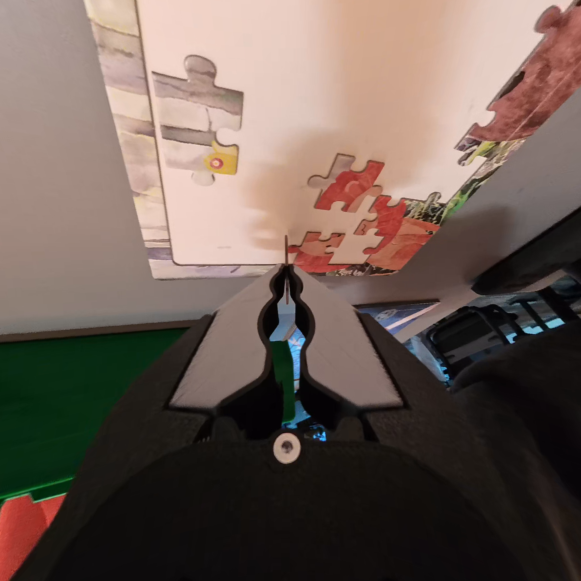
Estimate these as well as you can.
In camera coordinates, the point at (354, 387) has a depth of 7 cm.
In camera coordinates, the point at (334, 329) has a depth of 9 cm.
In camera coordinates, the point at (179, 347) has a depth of 8 cm.
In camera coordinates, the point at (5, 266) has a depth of 13 cm.
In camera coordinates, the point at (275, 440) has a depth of 5 cm.
